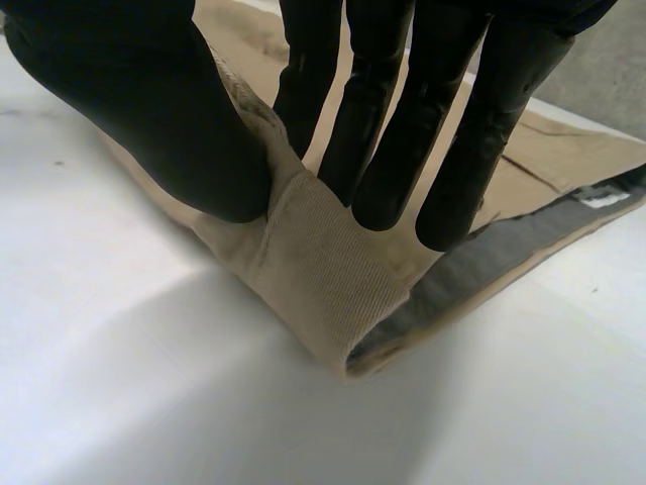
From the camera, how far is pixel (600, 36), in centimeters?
56cm
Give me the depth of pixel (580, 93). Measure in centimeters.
59cm
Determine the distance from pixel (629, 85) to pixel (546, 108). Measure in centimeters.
10cm
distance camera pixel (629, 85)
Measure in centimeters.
55cm
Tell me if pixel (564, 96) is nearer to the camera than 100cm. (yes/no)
yes
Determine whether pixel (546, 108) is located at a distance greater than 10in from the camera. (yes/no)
yes
